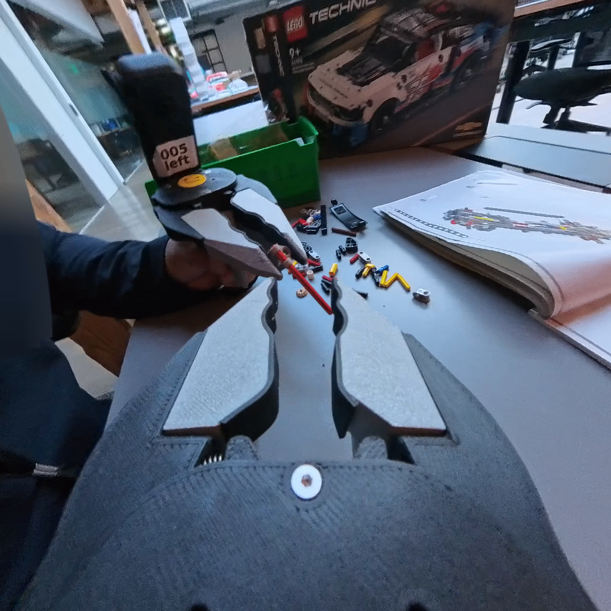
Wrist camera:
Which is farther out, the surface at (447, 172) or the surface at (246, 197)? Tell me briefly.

Farther: the surface at (447, 172)

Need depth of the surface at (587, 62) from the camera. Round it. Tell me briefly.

166 cm from the camera.

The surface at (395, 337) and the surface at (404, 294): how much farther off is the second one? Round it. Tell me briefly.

Roughly 17 cm farther from the camera.

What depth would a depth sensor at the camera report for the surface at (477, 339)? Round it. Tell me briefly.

Estimated at 20 cm.

